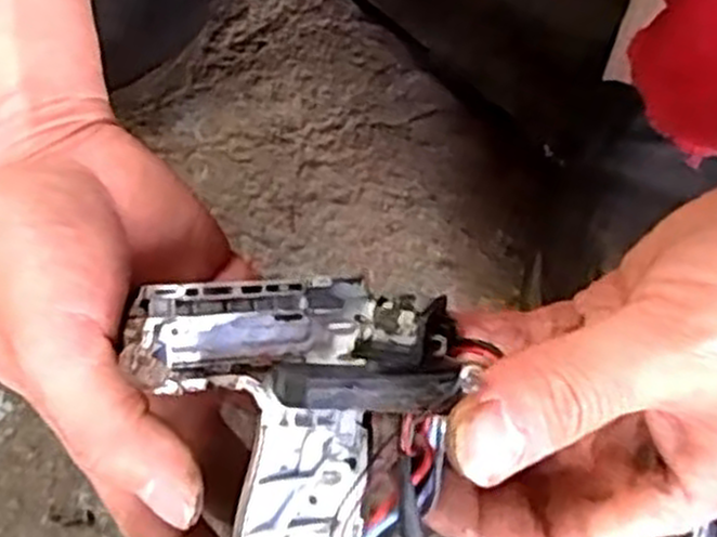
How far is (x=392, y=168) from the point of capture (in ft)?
1.53

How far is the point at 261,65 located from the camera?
497 mm

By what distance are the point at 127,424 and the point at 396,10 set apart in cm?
37.1

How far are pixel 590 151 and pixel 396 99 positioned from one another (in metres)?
0.13

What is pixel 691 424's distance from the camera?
0.23 metres

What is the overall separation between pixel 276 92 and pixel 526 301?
0.19 m

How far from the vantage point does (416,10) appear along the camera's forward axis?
53.9 centimetres

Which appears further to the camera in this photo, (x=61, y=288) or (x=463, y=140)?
(x=463, y=140)

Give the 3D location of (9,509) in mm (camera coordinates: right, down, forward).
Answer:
(-147, 100, 372)

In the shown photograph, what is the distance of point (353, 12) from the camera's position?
0.53 metres

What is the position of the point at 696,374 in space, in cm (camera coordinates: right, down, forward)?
(8.1, 2.4, 21.6)

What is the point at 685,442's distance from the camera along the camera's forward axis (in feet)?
0.77

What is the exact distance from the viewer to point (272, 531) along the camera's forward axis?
275 mm

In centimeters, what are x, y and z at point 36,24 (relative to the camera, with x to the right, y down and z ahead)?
(-11.0, -8.3, 28.0)

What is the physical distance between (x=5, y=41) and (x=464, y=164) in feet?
0.86

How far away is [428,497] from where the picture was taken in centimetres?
25.4

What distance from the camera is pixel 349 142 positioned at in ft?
1.55

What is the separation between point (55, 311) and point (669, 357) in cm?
16.4

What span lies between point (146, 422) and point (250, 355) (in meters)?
0.05
